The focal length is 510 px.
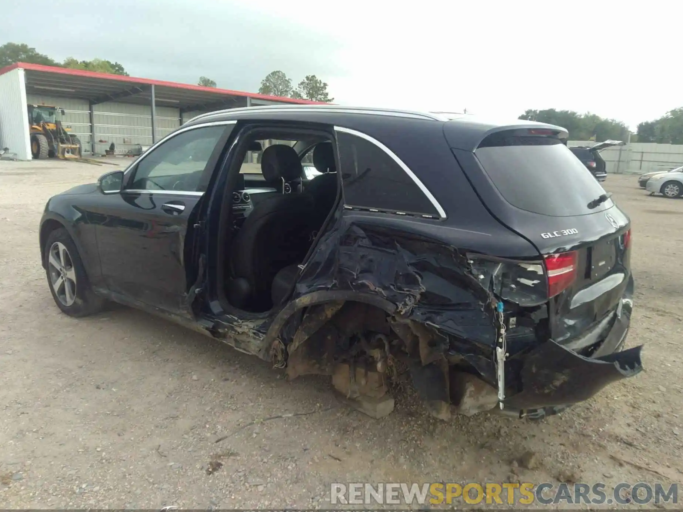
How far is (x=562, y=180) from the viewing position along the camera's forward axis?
273cm

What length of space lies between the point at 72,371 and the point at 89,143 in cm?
3266

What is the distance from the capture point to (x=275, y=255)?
3.67m

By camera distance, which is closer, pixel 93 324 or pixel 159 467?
pixel 159 467

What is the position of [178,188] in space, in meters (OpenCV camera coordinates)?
(-1.17, -0.48, 3.67)

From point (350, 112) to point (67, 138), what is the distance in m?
29.1

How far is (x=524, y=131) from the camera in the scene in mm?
2760

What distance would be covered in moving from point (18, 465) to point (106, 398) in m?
0.70

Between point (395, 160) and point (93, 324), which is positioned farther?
point (93, 324)

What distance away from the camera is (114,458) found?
270 centimetres

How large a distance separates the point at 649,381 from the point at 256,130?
10.5 ft

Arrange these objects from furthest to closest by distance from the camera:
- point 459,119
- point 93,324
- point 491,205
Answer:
point 93,324 → point 459,119 → point 491,205

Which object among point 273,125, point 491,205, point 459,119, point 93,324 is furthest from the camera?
point 93,324

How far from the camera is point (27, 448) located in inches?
109

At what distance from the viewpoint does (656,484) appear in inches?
102

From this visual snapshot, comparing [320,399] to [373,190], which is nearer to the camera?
[373,190]

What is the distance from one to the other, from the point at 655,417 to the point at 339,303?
7.01 feet

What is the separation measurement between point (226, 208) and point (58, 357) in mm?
1748

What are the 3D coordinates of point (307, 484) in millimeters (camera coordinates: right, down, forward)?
(-167, 1144, 2548)

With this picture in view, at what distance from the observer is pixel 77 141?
2803 centimetres

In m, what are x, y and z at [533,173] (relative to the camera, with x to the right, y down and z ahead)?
(0.97, -0.42, 2.59)

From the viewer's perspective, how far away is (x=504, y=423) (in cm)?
305

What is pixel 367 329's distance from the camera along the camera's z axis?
2767mm
